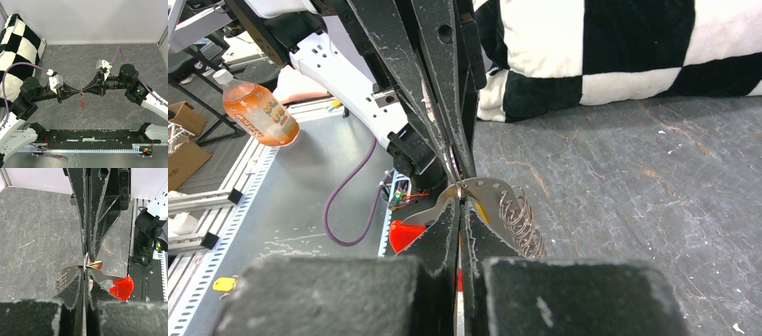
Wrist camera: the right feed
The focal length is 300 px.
The orange drink bottle at (255, 112) is roughly 10 centimeters across.
By my estimate, the orange drink bottle at (255, 112) is 67 centimeters from the camera.
